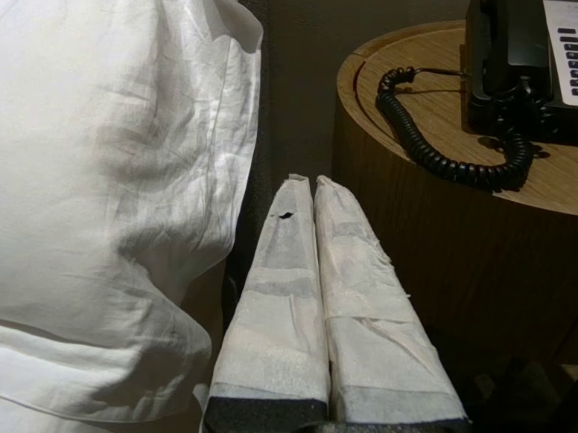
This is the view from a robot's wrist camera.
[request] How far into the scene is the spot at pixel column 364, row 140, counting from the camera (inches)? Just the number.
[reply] 15.8
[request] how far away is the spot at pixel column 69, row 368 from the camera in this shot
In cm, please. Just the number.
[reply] 26.3
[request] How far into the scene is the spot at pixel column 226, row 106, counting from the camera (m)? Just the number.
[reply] 0.426
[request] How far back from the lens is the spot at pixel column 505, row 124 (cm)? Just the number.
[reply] 39.0
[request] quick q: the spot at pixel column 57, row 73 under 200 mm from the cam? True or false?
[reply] false
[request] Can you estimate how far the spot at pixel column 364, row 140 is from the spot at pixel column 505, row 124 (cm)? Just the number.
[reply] 10.9
